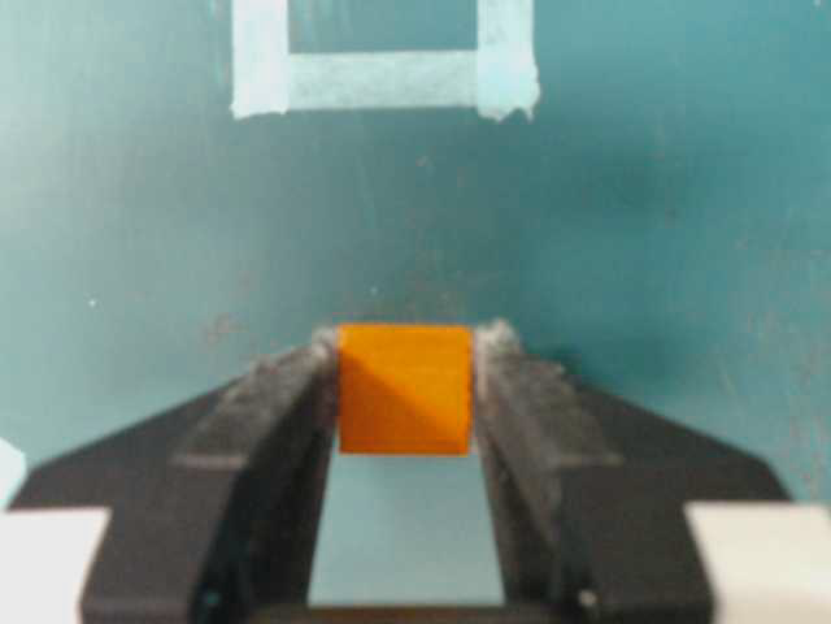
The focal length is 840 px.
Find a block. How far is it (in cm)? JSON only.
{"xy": [404, 389], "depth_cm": 15.3}
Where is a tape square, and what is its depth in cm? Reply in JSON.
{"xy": [384, 81], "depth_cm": 18.5}
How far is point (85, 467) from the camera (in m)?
0.090
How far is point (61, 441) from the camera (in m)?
0.186
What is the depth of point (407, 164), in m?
0.185
